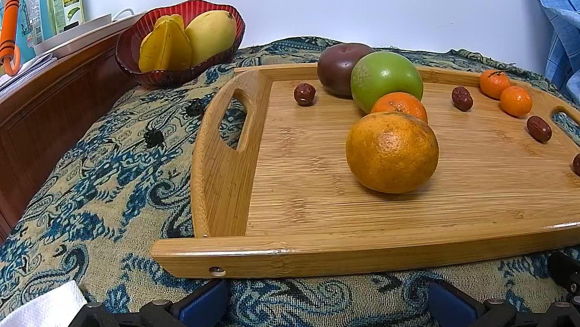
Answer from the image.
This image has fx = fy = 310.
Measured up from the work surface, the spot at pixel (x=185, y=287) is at 0 millimetres.
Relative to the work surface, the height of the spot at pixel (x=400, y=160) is 45 millimetres.
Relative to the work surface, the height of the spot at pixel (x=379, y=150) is 47 millimetres.
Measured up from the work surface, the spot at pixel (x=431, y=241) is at 27 millimetres.
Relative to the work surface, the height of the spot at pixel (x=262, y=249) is 28 millimetres.
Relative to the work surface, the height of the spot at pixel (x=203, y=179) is 35 millimetres.
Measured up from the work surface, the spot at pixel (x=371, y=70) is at 55 millimetres.
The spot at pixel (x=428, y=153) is 47 millimetres above the work surface.
